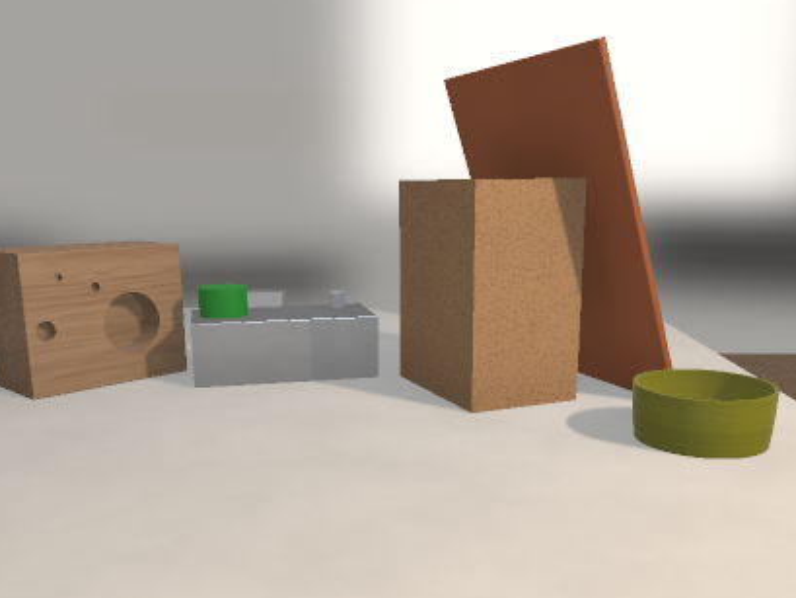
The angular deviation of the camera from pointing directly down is 82°.
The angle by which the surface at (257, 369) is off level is 90°.
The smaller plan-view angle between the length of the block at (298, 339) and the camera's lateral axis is 13°.
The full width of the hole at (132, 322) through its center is 4.1 centimeters.
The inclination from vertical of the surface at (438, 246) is 0°.
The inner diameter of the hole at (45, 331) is 1.3 centimeters.
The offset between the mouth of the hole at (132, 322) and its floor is 2.2 centimeters.
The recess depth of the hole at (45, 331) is 1.0 centimeters.
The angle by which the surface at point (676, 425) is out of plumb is 4°.
